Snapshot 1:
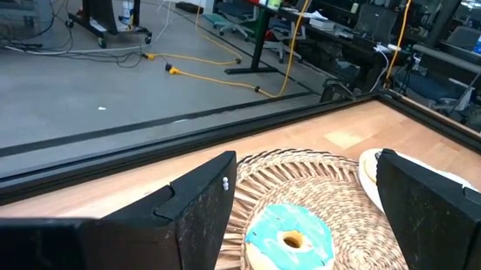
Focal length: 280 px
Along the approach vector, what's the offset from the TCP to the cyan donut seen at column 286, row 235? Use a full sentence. The approach-axis offset between the TCP and the cyan donut seen at column 286, row 235 is 10.2cm.
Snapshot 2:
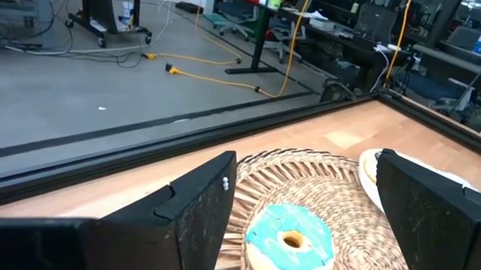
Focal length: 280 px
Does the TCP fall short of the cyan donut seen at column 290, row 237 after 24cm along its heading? nope
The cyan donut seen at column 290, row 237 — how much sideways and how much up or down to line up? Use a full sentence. To point right at the cyan donut seen at column 290, row 237, I need to shift 0.3cm left and 13.2cm down.
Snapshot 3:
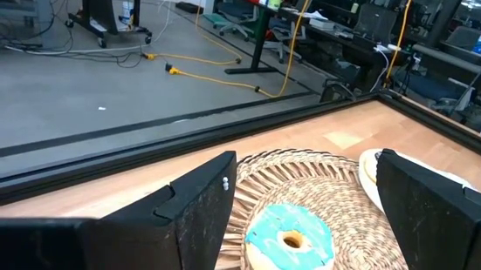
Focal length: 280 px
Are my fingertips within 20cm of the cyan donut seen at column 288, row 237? yep
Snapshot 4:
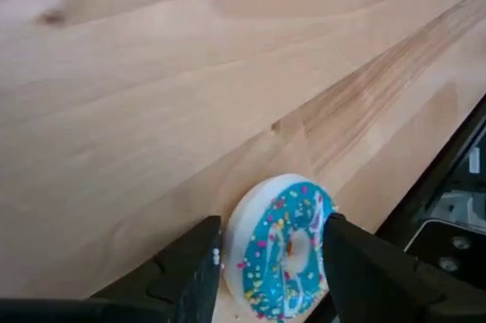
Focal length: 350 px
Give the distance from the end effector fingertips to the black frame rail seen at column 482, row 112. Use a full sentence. The gap from the gripper tips to the black frame rail seen at column 482, row 112 is around 29.7cm.
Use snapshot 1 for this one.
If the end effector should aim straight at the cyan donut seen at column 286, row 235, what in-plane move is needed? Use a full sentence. Lining the jaws up with the cyan donut seen at column 286, row 235 requires a translation of 0.6cm left and 12.9cm down.
